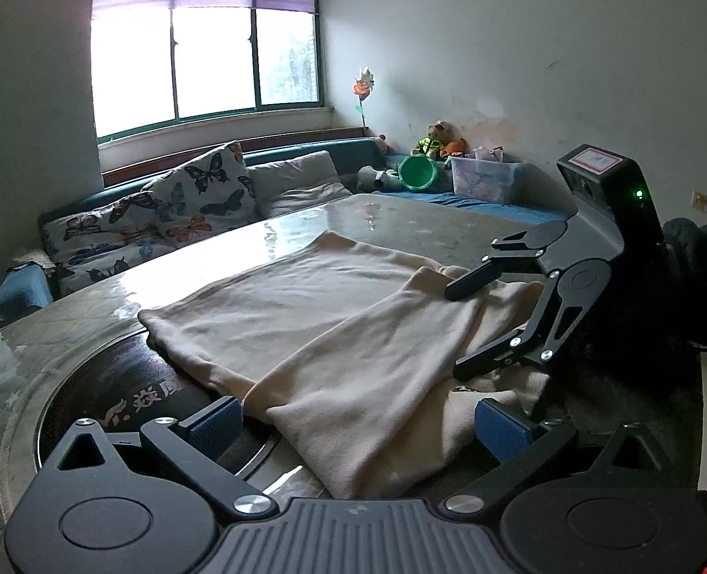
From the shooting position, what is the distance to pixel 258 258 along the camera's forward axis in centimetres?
49.1

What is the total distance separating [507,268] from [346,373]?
0.584 ft

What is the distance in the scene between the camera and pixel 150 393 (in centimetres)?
25.2

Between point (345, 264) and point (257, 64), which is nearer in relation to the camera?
point (345, 264)

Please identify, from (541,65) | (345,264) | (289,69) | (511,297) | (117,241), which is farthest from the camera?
(289,69)

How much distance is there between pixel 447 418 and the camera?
0.20 m

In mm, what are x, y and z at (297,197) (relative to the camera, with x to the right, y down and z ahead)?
(-317, -511, 2002)

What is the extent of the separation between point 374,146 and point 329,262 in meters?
2.39

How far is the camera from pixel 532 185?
1983mm

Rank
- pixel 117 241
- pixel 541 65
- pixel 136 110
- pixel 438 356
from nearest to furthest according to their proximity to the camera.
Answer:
pixel 438 356
pixel 117 241
pixel 541 65
pixel 136 110

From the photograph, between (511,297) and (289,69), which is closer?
(511,297)

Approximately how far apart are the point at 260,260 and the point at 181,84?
8.690 ft

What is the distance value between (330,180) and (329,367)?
6.903 ft

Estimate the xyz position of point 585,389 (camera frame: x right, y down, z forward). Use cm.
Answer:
(17.2, 7.3, 22.1)

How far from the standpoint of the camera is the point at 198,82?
235.0 centimetres

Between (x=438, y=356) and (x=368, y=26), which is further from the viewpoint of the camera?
(x=368, y=26)

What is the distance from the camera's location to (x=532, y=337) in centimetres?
21.0

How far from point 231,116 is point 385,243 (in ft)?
8.40

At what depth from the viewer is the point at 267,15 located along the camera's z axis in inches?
96.56

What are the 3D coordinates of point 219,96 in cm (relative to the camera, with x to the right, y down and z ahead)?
(-107.8, -155.6, 250.9)

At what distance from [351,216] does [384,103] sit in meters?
2.38

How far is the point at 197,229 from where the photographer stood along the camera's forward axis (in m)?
1.70

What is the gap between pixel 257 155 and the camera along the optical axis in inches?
82.57
